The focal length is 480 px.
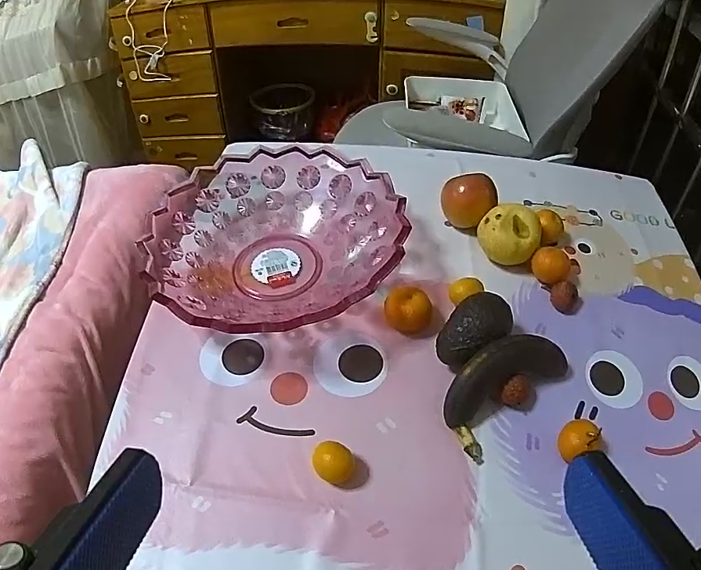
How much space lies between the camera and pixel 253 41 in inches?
49.83

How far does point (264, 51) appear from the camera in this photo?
5.426ft

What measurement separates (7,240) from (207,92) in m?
0.843

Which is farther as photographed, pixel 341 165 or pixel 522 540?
pixel 341 165

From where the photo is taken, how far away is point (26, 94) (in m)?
1.269

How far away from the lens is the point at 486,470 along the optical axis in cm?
37.3

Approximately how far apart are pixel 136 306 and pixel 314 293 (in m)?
0.415

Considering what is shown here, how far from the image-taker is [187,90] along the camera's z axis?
4.566ft

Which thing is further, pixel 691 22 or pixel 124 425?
pixel 691 22

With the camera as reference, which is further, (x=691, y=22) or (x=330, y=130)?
(x=330, y=130)

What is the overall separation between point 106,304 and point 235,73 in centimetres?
107.1

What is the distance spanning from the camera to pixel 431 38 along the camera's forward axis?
1089mm

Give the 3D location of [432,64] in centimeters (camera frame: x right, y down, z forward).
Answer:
(22.9, -62.8, 126.0)

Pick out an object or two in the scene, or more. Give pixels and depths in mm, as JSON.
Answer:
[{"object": "pink bowl", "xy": [276, 257], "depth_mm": 534}, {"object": "yellow pear-looking fruit", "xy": [507, 235], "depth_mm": 493}, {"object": "wrinkly dark avocado", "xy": [472, 328], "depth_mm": 413}, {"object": "stem", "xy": [593, 432], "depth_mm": 356}, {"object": "reddish lychee", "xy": [518, 392], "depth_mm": 395}, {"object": "lone small orange", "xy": [334, 462], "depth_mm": 357}]

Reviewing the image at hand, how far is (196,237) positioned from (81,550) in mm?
480

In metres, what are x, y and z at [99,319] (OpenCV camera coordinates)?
(-0.393, 0.049, 0.684)

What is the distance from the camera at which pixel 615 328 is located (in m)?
0.468

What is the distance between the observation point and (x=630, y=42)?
0.554 meters
